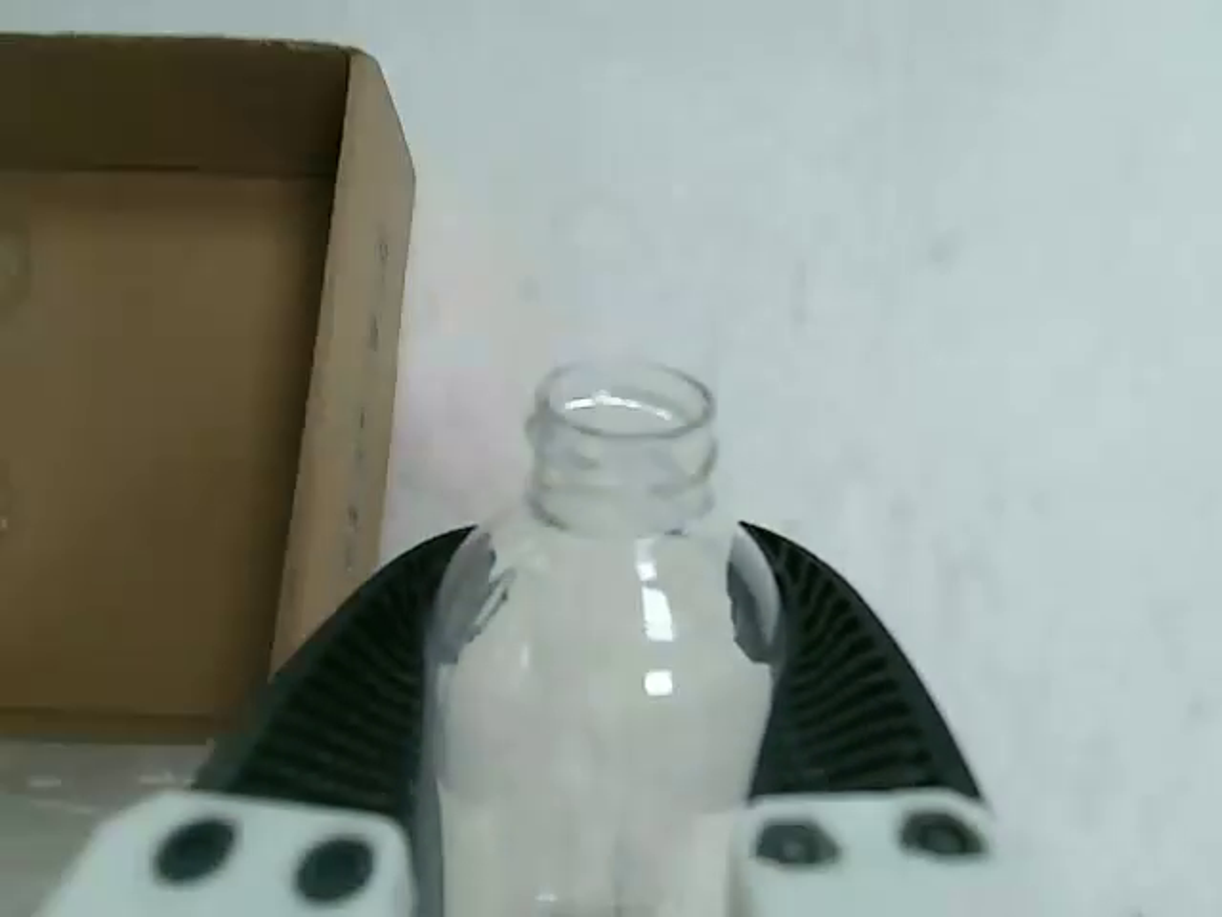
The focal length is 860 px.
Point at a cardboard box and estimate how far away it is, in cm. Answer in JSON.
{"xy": [205, 191], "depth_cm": 26.4}
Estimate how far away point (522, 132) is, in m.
0.275
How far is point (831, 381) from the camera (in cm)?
25.1
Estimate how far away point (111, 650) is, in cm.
22.3
